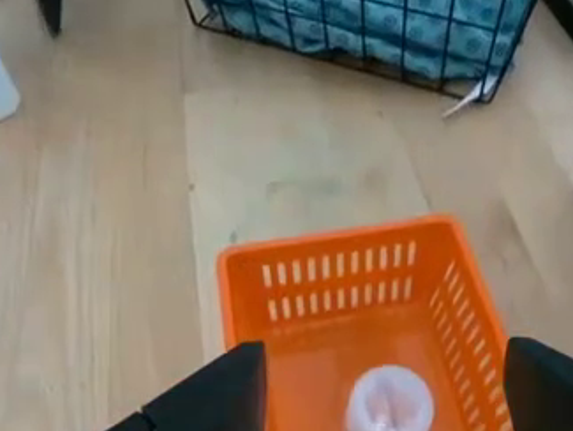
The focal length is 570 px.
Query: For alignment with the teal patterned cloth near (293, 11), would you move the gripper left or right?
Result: Left.
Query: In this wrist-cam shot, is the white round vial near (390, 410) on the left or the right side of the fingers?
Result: Right.
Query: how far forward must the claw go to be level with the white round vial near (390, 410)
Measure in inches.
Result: 3.6 inches.
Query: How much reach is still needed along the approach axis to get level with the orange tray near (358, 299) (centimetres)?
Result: 17.1 centimetres.
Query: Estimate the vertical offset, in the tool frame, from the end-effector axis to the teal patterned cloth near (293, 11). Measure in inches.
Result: 3.2 inches up.
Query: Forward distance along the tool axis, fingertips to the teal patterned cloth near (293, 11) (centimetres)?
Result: 33.7 centimetres.
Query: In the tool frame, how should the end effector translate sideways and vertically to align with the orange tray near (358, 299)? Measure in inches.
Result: 0.2 inches right, 2.5 inches down.
